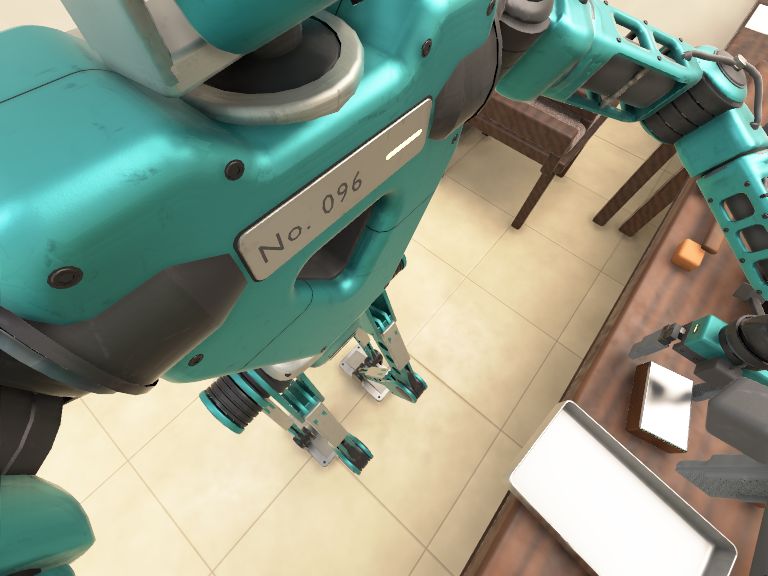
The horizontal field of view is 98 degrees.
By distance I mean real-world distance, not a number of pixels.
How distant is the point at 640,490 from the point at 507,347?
88.9 centimetres

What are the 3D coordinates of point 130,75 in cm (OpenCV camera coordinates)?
(-9.6, -8.0, 12.7)

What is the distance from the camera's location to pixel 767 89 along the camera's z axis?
1.009 m

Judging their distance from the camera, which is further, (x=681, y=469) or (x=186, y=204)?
(x=681, y=469)

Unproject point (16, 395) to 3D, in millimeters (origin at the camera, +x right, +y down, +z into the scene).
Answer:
(-161, 47, 148)

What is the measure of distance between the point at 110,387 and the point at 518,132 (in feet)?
4.359

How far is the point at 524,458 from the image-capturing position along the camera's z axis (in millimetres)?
473

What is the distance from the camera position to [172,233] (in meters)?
0.129

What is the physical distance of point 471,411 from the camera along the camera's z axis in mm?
1243

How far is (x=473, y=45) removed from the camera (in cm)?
21.9

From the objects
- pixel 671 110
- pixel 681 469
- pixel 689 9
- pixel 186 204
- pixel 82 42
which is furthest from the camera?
pixel 689 9

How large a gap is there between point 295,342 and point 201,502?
1.125 meters

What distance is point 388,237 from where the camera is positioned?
0.313m

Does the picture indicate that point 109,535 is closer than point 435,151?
No

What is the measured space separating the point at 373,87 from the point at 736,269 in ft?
2.922

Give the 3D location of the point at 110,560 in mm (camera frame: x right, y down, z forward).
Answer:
(-806, 803, 993)

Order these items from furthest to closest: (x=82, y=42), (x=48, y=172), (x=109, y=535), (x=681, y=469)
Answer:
(x=109, y=535), (x=681, y=469), (x=82, y=42), (x=48, y=172)

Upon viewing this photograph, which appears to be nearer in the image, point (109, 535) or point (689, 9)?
point (109, 535)

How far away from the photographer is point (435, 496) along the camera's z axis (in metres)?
1.111

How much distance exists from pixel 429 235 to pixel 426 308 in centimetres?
38.5

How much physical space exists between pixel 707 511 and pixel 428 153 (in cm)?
64.3

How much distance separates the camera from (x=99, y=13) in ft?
0.355

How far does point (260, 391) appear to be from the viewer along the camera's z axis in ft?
1.610
